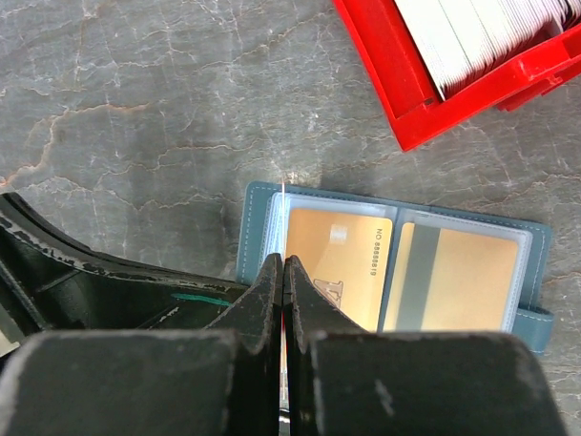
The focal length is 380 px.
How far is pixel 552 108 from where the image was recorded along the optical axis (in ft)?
0.608

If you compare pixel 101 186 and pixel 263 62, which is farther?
pixel 101 186

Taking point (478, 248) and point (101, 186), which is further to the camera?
point (101, 186)

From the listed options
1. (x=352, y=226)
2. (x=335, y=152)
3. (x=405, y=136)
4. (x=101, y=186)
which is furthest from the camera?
(x=101, y=186)

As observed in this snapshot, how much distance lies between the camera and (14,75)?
0.890 feet

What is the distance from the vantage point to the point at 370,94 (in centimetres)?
20.7

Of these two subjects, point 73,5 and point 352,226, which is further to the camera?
point 73,5

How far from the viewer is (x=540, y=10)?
136 mm

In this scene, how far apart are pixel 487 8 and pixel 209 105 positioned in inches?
6.12

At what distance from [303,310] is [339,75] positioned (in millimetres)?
160

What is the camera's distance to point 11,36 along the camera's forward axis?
0.269 m

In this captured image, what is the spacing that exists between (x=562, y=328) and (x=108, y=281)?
22.1 centimetres

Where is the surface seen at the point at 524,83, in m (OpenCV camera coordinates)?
(0.075, -0.043, 0.120)

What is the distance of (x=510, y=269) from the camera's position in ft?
0.590

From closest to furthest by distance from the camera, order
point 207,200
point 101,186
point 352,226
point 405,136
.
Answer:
1. point 405,136
2. point 352,226
3. point 207,200
4. point 101,186

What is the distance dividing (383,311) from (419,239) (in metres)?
0.042

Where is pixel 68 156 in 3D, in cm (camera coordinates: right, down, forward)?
(-15.8, -4.3, 26.3)

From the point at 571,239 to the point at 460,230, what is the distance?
5.7 cm

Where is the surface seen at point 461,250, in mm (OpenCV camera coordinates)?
(85, 16, 186)

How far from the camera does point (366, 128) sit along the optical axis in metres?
0.209

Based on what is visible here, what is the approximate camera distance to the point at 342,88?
0.692 feet

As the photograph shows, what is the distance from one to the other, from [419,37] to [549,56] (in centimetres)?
4.8

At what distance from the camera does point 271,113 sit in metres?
0.223
